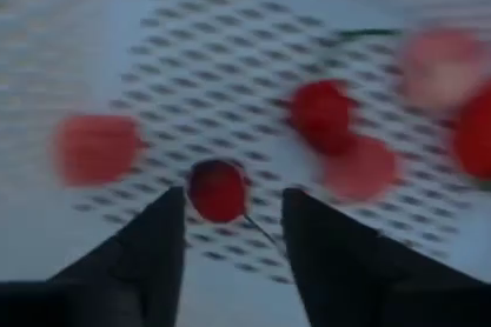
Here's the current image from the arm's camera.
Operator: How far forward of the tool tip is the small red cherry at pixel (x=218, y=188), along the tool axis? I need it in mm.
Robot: 33mm
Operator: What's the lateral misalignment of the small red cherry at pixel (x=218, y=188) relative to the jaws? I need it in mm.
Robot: left by 3mm
